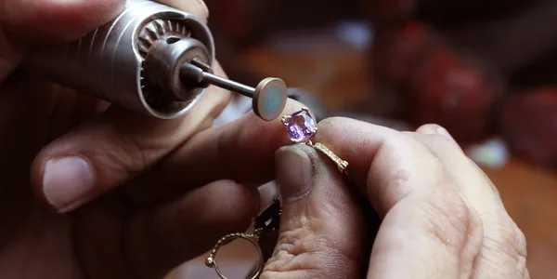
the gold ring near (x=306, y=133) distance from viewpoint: 9 in
